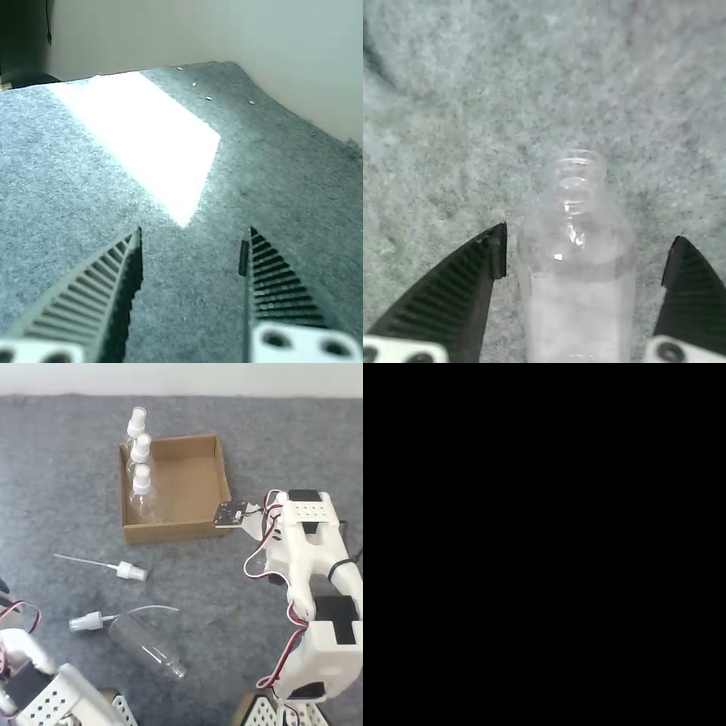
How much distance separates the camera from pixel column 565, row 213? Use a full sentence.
Measured from the camera, pixel column 565, row 213 is 148 millimeters away.

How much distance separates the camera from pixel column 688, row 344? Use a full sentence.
Measured from the camera, pixel column 688, row 344 is 77 millimeters away.

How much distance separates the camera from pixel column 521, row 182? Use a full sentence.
Measured from the camera, pixel column 521, row 182 is 143 millimeters away.

